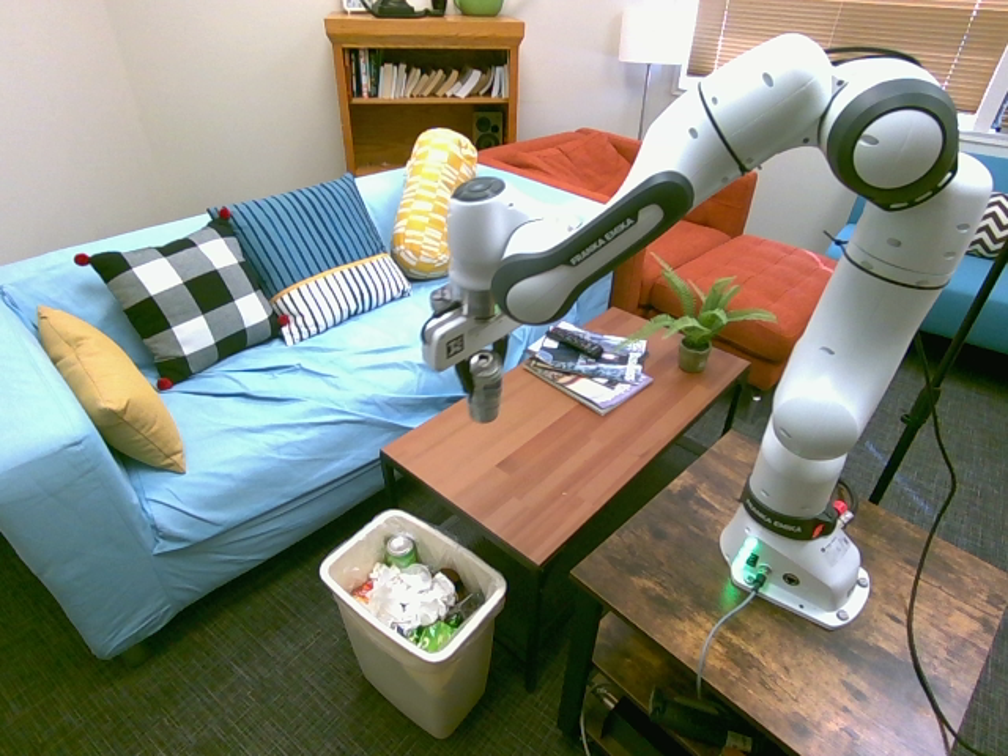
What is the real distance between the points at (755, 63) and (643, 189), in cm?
15.6
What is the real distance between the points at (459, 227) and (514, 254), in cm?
10.0
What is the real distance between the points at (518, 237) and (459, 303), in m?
0.149
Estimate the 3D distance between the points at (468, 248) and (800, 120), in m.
0.406
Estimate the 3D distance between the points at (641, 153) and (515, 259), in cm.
18.2
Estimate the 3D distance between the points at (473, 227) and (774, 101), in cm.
36.7
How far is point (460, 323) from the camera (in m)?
0.900
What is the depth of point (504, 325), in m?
0.974
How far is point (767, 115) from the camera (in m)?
0.623
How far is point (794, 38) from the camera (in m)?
0.610
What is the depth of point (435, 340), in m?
0.897
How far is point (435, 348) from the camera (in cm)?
90.4
